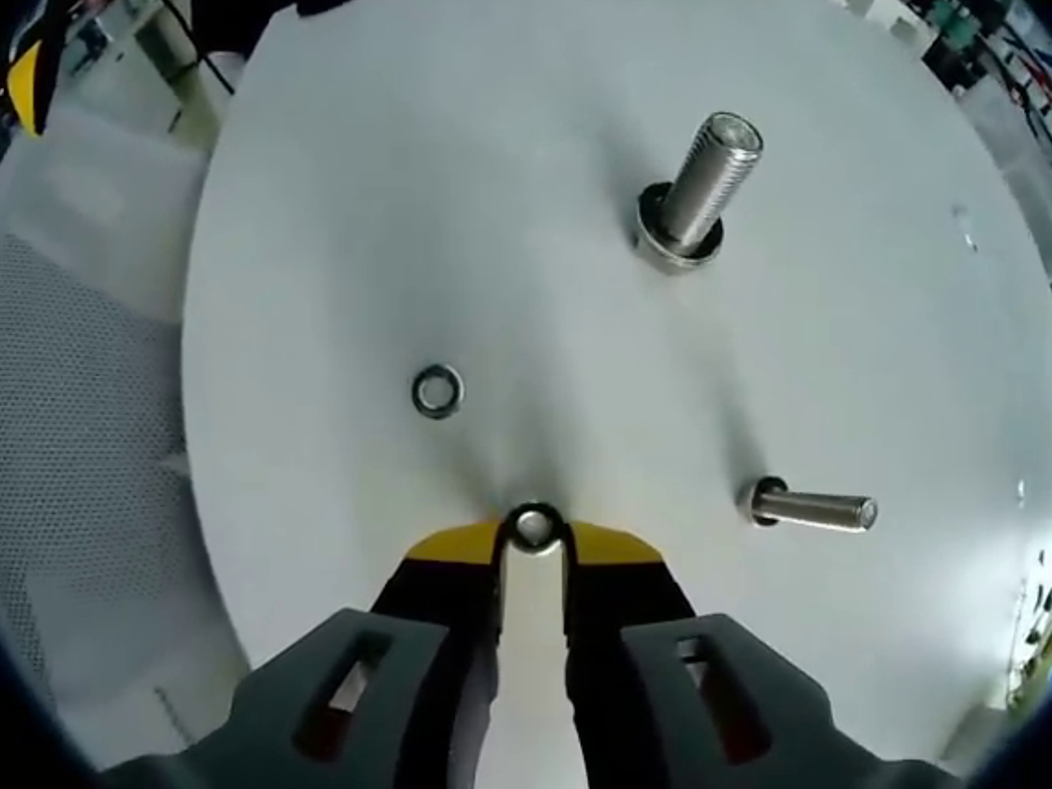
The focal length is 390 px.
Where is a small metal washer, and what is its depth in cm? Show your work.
Pixel: (437, 373)
Edges: (437, 364), (437, 419)
Span in pixels = 419 − 364 = 55 px
True span ≈ 1.9 cm
Distance = focal length × true span / span in pixels = 390 × 1.9 / 55 = 13.5 cm
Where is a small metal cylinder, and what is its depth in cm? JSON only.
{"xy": [728, 144], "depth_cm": 8.2}
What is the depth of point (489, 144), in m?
0.16
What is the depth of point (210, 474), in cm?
12.7
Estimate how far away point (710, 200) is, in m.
0.10
